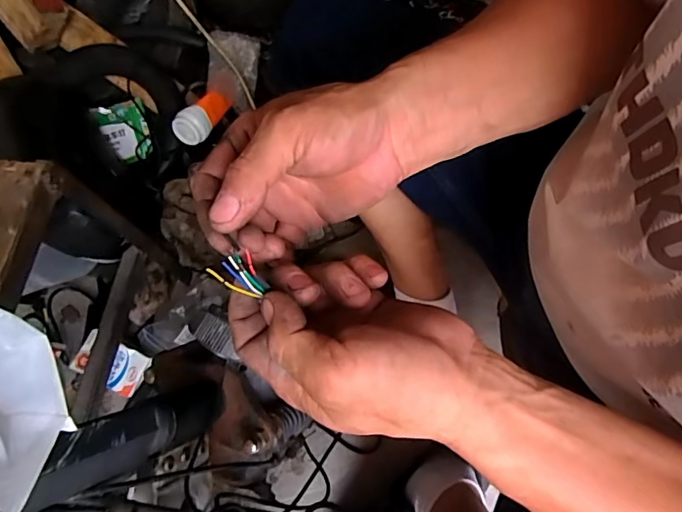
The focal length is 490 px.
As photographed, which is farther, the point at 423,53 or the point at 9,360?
the point at 423,53

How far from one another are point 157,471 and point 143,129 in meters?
0.608

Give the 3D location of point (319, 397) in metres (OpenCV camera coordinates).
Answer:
(-0.010, 0.067, 0.231)

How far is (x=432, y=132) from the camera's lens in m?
0.307

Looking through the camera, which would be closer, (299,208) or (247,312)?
(247,312)

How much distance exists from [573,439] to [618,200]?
148 millimetres

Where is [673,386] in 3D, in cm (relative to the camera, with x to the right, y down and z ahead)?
(17.7, 6.9, 25.7)

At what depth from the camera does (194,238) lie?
2.643 ft

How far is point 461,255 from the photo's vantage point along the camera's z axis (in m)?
0.791

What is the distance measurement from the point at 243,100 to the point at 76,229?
37.5cm

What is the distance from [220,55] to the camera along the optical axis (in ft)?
2.767

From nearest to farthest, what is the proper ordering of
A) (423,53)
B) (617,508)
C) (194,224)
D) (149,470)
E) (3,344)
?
(3,344), (617,508), (423,53), (149,470), (194,224)

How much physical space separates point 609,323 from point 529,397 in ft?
0.306

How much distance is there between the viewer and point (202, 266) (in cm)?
80.4

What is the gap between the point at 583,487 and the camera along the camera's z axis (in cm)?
23.4

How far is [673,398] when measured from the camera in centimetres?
25.7

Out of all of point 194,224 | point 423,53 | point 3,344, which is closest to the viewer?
point 3,344

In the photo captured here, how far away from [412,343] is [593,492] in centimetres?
11.3

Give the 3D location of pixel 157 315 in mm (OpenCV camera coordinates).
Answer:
(-292, 94, 779)

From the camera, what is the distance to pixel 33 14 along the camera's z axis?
0.760 metres

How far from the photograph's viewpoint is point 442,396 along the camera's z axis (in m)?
0.227

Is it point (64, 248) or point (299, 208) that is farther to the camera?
point (64, 248)

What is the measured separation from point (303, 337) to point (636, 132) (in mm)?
219
